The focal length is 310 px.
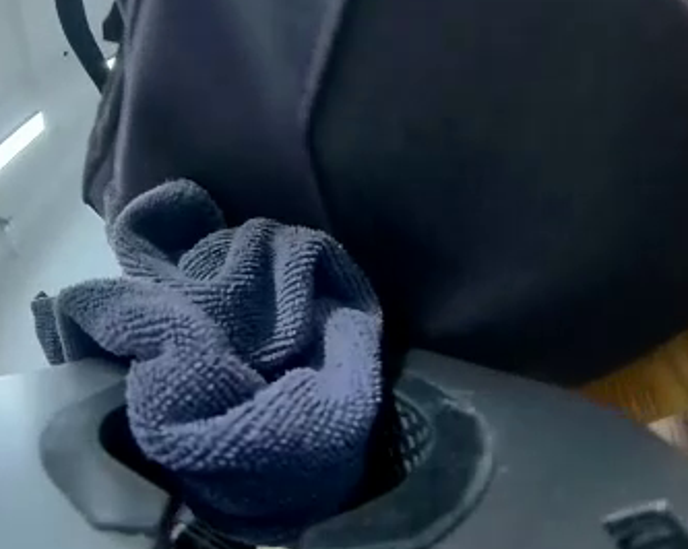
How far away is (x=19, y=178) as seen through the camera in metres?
2.06

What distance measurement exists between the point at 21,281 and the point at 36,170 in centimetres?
126.3

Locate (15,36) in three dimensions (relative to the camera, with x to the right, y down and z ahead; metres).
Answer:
(-2.714, -1.822, 1.165)

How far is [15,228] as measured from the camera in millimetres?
2183

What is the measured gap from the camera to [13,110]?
158.5 cm

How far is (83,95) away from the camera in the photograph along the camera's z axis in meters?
2.44

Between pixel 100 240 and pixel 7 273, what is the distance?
1.08 metres

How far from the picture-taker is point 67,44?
178.7 cm

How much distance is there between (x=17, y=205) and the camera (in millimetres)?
2153

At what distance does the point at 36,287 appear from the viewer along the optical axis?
7.444ft

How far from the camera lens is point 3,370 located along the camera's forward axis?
1.87 meters

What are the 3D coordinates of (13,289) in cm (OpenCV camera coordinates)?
(-314.3, 41.5, 210.4)

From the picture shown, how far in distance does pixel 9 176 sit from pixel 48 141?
639 millimetres

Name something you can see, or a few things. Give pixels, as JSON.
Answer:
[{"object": "cloth", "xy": [236, 347]}]
